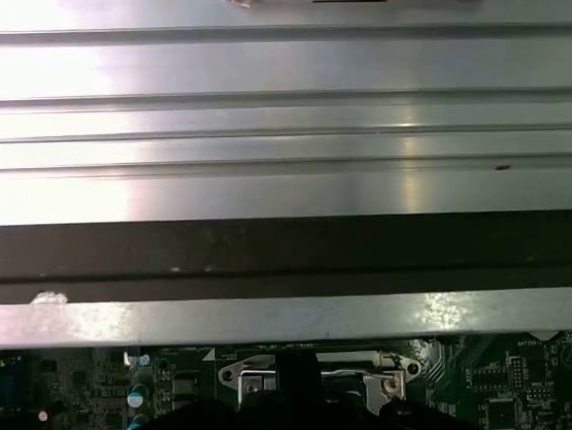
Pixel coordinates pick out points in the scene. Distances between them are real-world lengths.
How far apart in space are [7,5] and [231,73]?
0.137 meters

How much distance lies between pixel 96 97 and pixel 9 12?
71mm

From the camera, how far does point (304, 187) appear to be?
9.63 inches

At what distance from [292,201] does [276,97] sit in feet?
0.204

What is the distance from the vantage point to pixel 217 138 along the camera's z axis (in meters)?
0.241

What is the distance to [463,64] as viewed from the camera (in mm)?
245

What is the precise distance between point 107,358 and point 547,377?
0.741 ft

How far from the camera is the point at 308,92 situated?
0.787 feet

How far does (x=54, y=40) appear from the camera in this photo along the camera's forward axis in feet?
0.763

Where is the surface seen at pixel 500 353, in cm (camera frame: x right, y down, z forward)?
(11.1, 7.1, 21.4)

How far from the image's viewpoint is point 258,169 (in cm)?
24.4

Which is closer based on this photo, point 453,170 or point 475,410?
point 475,410

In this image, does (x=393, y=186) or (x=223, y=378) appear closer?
(x=223, y=378)

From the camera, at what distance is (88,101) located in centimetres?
23.4

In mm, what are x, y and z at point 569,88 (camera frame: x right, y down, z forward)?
(170, -76, 247)

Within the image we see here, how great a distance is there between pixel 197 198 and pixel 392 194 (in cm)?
11.5

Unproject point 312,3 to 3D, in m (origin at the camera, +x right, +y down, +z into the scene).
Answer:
(0.016, -0.125, 0.241)

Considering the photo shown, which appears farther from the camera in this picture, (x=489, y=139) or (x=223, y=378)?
(x=489, y=139)

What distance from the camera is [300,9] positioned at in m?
0.240

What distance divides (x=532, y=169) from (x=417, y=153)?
0.235ft

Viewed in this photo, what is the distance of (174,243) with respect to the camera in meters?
0.061
